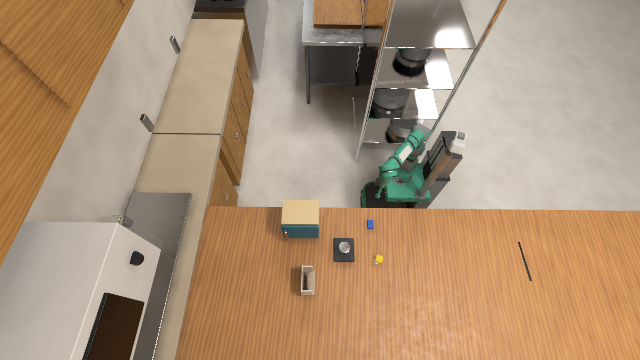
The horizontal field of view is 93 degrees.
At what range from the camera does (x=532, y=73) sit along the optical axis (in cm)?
403.0

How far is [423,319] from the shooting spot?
1.740 m

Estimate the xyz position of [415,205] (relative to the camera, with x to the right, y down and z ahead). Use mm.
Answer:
(793, 212, 2525)

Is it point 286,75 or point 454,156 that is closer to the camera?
point 454,156

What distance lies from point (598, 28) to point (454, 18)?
4.026m

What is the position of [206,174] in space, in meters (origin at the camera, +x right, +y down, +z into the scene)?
(-0.805, -0.039, 2.157)

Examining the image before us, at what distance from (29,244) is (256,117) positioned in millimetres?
2766

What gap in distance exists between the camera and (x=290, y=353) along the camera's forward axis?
1652 mm

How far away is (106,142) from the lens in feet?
5.992

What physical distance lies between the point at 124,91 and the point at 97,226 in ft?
4.183

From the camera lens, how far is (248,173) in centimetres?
325.6

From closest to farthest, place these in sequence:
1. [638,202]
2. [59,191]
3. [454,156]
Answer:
[59,191]
[454,156]
[638,202]

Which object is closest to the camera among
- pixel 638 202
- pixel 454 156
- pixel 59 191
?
pixel 59 191

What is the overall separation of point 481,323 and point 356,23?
8.975 ft

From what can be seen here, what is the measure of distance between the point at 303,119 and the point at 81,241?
2802 mm

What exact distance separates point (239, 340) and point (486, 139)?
10.759ft

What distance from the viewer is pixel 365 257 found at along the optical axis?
190.7cm

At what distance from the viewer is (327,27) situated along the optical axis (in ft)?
9.898

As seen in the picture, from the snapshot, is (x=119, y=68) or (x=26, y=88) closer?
(x=26, y=88)

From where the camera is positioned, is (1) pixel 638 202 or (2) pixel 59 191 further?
(1) pixel 638 202

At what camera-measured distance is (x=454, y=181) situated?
10.616 ft

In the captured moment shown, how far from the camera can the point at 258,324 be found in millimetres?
1719

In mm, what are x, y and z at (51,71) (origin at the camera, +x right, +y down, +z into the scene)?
(-897, -362, 1015)
